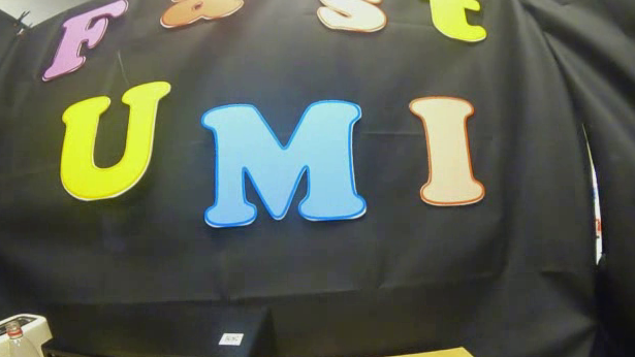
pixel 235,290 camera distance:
63.6 cm
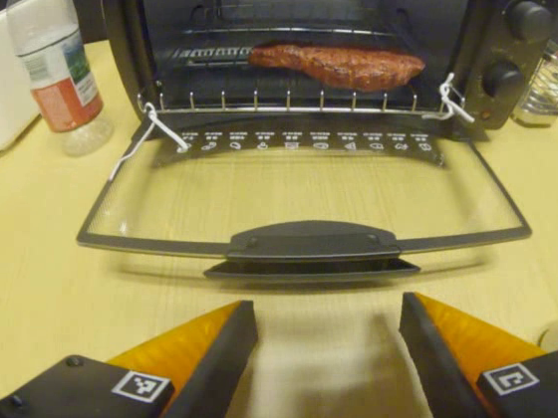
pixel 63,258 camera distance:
20.7 cm
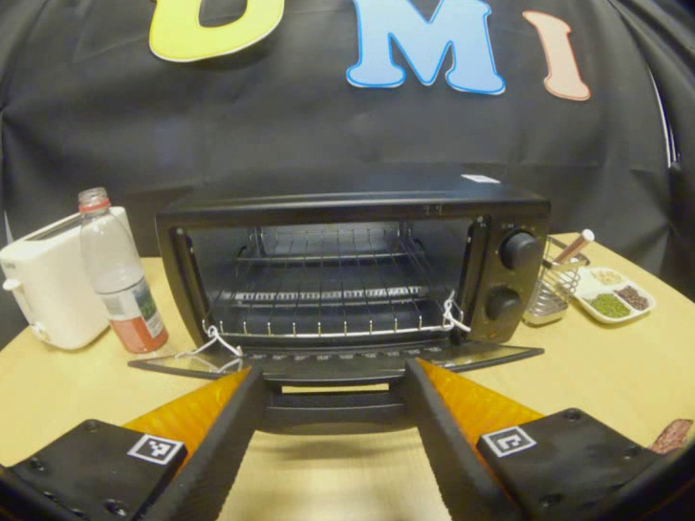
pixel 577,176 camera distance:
59.2 cm
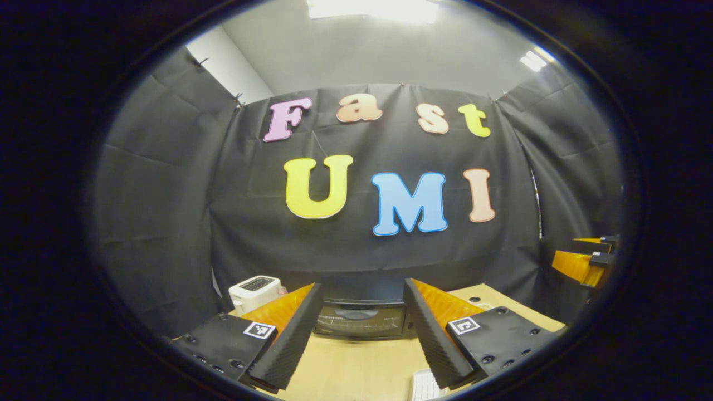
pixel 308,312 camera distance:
9.9 cm
